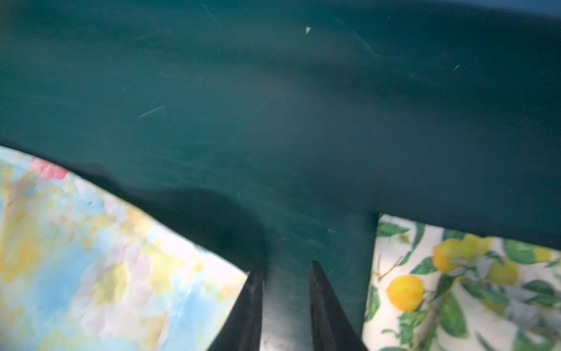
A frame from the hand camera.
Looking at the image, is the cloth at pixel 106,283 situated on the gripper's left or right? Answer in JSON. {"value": "left"}
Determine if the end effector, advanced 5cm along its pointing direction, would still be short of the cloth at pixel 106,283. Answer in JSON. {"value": false}
